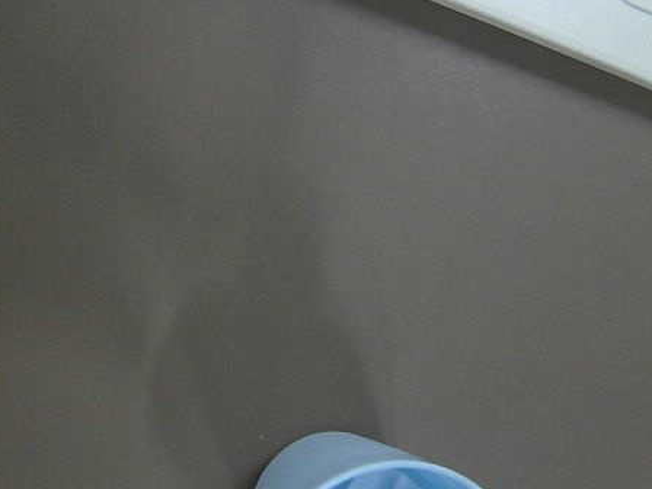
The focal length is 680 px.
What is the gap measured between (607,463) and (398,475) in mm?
95

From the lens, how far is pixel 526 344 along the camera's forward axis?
267mm

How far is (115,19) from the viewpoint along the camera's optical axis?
0.24 metres

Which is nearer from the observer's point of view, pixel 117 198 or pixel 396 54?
pixel 117 198

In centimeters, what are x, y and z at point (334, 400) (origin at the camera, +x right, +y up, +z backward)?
(0.3, -5.8, -25.1)

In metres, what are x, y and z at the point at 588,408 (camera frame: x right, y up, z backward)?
(0.107, -0.067, -0.271)

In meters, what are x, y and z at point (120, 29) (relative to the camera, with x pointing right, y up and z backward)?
(-0.072, 0.076, -0.244)

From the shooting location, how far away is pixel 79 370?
23.4 centimetres

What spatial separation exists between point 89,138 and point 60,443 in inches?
4.09

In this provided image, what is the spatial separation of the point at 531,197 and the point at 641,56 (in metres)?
0.08

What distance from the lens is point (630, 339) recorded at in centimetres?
27.7

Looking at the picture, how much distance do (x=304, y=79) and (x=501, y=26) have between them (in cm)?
8.4

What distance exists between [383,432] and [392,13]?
0.16 m

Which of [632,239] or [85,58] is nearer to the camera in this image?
[85,58]

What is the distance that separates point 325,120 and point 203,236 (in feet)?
0.21

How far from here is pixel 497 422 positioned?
0.863 feet

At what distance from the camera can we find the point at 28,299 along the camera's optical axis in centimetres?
23.3

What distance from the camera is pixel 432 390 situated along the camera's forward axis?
0.848ft

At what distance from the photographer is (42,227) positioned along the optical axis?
23.5cm

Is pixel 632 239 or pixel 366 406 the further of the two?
pixel 632 239

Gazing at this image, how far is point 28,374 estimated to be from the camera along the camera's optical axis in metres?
0.23
